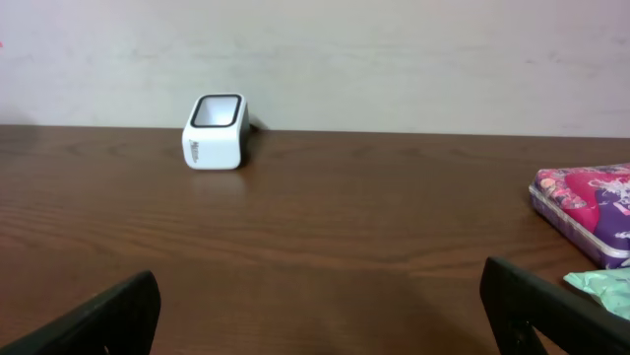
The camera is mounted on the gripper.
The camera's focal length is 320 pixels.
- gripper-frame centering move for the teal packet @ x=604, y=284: Right: 9.8in and down: 5.0in
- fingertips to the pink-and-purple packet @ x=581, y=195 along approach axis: 8.8in
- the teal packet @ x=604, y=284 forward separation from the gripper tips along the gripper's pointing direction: 5.5in
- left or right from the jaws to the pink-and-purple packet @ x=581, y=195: Right
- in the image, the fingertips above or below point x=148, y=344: Above
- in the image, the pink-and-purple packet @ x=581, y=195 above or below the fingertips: Above
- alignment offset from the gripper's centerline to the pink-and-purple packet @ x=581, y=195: Right: 11.0in and down: 3.3in
